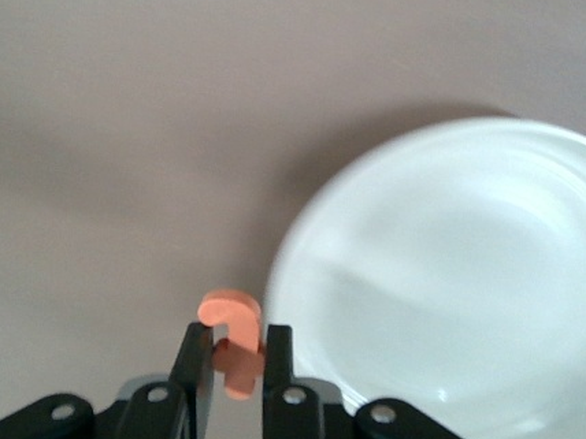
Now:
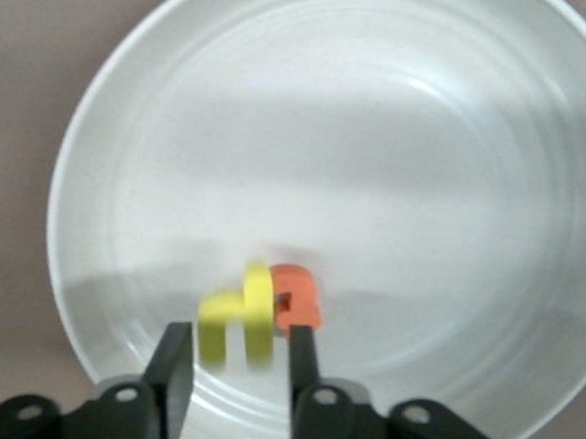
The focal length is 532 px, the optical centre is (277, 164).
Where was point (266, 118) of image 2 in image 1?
[442, 211]
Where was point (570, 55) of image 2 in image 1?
out of view
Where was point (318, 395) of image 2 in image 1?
on the gripper
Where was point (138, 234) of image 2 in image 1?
[328, 258]
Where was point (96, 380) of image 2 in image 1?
hidden
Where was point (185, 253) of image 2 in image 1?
[350, 280]
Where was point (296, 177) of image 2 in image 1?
[444, 255]
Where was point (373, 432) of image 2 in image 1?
on the gripper
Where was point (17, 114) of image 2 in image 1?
[276, 150]
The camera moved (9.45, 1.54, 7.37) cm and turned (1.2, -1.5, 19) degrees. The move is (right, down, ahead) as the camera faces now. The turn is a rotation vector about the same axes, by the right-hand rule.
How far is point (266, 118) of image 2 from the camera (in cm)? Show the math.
Match in image 1: (442, 211)
Lens distortion: small
Without the rotation = (442, 211) rotated by (-1.2, 1.5, -19) degrees = (466, 163)
Shift in x = 466 − 266 = 200 px
Pixels from centre = 466 − 277 = 189 px
Depth = (focal length × move right − pixels from centre × move ahead) / shift = (532 × 9.45 − 189 × 7.37) / 200 = (5027.4 − 1392.93) / 200 = 3634.47 / 200 = 18.2 cm
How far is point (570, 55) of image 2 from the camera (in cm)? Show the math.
Match in image 1: out of view, so can't triangulate
Depth by eye ≈ 16.6 cm
